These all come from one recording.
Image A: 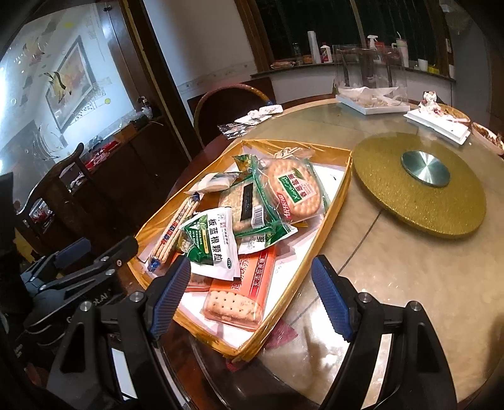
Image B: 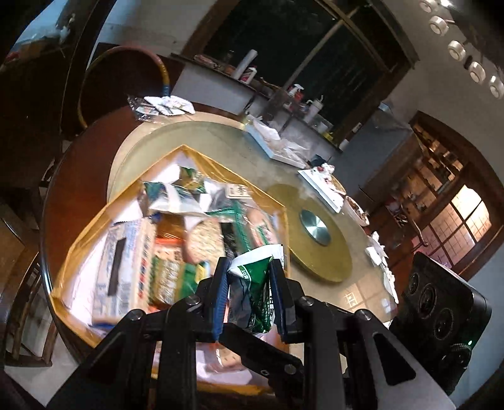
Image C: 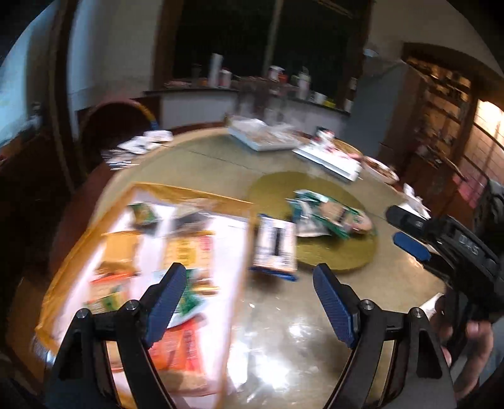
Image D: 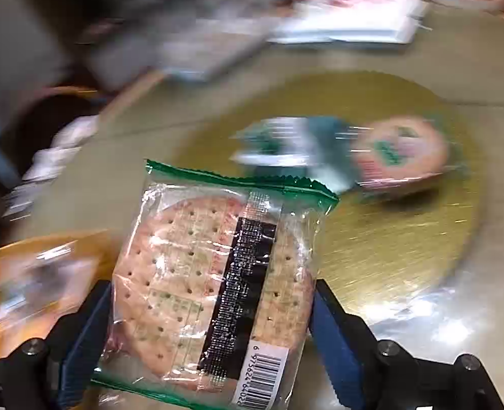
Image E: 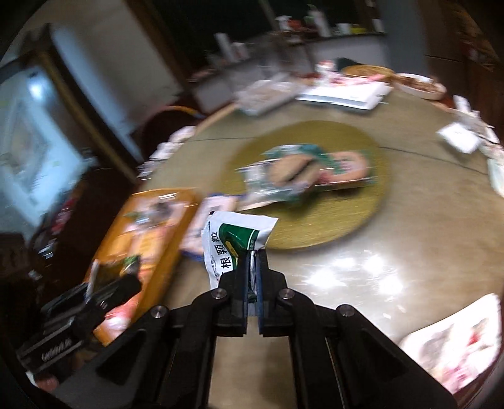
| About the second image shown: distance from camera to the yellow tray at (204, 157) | 32.7 cm. |
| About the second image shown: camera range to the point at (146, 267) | 14.3 cm. |
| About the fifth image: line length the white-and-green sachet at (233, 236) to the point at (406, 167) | 33.0 cm. |
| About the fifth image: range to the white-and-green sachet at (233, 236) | 13.7 cm. |
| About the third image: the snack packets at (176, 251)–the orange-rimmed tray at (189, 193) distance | 11.6 cm. |
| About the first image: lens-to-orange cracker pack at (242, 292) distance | 17.5 cm. |
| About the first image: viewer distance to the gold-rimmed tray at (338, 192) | 21.4 cm. |
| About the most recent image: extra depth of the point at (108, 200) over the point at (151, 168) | 45.3 cm. |
